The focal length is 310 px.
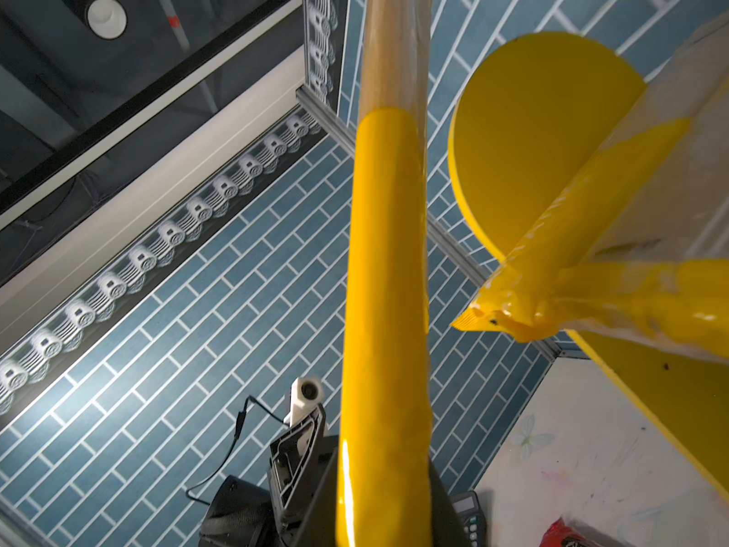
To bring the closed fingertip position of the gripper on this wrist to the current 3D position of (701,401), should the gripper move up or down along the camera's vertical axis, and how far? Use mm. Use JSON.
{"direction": "down", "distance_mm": 42}

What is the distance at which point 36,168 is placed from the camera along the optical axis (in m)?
1.611

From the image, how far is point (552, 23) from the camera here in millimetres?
353

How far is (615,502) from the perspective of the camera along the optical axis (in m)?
0.439

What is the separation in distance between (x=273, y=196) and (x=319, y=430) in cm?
63.6

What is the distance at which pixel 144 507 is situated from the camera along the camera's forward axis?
0.629m

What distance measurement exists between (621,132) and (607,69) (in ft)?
0.251

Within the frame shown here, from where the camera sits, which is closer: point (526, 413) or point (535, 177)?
point (535, 177)

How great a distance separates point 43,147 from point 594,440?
2.578m

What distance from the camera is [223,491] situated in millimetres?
307

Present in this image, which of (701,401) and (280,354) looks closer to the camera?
(701,401)

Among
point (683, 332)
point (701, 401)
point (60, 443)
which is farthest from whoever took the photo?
point (60, 443)

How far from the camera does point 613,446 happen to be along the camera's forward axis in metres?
0.500

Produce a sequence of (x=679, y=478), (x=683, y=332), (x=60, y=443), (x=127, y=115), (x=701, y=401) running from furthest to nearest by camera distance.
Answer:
(x=127, y=115), (x=60, y=443), (x=679, y=478), (x=701, y=401), (x=683, y=332)

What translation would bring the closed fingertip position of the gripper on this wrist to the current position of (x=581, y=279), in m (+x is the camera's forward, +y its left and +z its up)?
(0.033, -0.088, 0.051)

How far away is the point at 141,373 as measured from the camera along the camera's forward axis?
0.667 meters

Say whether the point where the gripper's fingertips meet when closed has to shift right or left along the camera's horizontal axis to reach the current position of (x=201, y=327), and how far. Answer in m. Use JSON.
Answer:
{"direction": "left", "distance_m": 0.364}

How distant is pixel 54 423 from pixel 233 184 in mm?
582

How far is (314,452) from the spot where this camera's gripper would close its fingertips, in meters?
0.174

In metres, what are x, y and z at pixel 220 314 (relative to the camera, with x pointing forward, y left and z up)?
(0.710, 0.324, -0.090)

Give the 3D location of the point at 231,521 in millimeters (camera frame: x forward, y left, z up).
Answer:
(294, 128, -224)

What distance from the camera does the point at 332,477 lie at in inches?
3.01

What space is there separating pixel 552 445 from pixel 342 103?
0.837 m

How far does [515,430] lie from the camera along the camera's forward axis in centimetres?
70.7

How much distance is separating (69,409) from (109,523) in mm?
226

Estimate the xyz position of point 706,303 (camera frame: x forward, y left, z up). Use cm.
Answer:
(8.2, -9.5, -0.8)

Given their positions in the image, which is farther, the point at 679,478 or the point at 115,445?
the point at 115,445
